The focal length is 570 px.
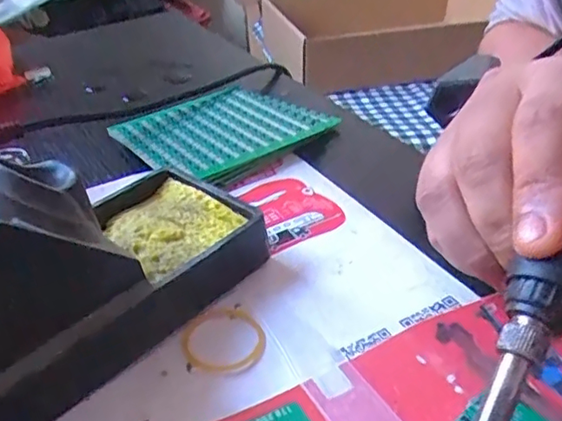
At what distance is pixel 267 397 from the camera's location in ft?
0.649

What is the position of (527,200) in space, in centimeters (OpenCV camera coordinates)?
(7.3, -0.3, 17.6)

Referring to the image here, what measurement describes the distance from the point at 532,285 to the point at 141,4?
1455mm

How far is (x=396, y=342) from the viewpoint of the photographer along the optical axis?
21.5 centimetres

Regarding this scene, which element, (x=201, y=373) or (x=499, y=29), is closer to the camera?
(x=201, y=373)

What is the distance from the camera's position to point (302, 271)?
0.254 metres

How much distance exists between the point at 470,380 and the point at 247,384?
0.250 feet

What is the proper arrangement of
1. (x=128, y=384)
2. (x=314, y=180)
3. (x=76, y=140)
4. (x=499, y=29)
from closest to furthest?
(x=128, y=384) → (x=314, y=180) → (x=76, y=140) → (x=499, y=29)

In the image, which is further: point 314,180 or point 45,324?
point 314,180

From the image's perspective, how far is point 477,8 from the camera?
4.015ft

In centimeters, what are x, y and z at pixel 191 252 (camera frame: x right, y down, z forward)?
(-3.8, 1.8, 23.9)

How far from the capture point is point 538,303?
0.552ft

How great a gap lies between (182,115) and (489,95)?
0.670 ft

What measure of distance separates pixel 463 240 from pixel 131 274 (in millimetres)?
119

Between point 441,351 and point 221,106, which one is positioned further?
point 221,106

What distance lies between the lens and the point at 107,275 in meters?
0.198

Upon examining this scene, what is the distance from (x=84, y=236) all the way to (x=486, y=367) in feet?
0.476

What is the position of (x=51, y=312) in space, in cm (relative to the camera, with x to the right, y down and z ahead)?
(-7.7, 3.4, 18.6)

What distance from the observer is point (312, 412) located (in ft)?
0.633

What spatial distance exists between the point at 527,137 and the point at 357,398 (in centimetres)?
10.1

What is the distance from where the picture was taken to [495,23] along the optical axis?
433mm

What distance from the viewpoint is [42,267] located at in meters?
0.179

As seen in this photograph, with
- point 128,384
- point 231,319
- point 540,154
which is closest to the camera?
point 540,154
